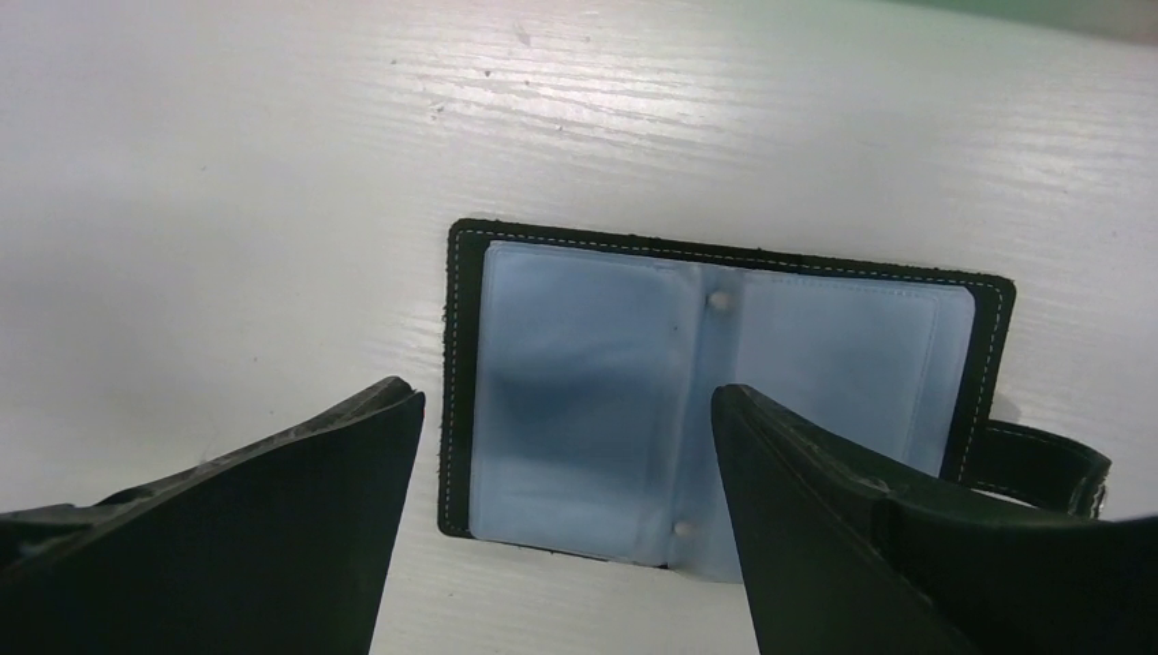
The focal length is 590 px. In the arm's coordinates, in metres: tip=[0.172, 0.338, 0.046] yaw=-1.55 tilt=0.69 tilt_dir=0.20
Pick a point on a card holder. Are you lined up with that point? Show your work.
Card holder: at (605, 324)
Going straight down, the gripper lands at: (580, 366)
Gap right in the image: about 0.007 m
Gap up in the image: about 0.014 m
Image right, in the arm's axes = (cos(yaw), sin(yaw)) = (cos(-1.55), sin(-1.55)) = (0.021, -1.000)
Image up, in the arm's axes = (-sin(yaw), cos(yaw)) = (1.000, 0.021)
Move = gap right * image right + gap up * image up = 0.007 * (0.021, -1.000) + 0.014 * (1.000, 0.021) = (0.014, -0.007) m
Goal = tip + move = (0.172, 0.338) + (0.014, -0.007) = (0.186, 0.331) m
Distance to move = sqrt(0.014^2 + (-0.007)^2) = 0.016 m
Lined up (within 0.02 m)? 0.016 < 0.02, so yes
